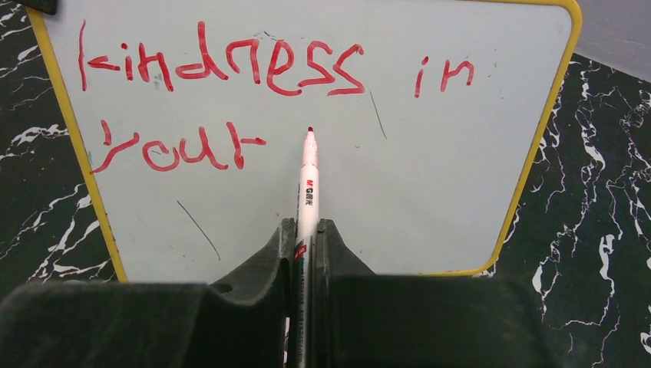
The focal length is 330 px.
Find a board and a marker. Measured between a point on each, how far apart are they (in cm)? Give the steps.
Board: at (195, 84), depth ≈ 18.3 cm
Marker: at (308, 184), depth ≈ 15.4 cm
Offset across the image ≈ 8.4 cm
Depth offset = 18.3 − 15.4 = 2.9 cm
Straight-line distance = √(offset across the image² + depth offset²) = √(8.4² + 2.9²) = 8.9 cm
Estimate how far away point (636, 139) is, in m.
0.402
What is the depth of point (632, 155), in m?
0.390
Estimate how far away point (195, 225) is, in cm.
22.5
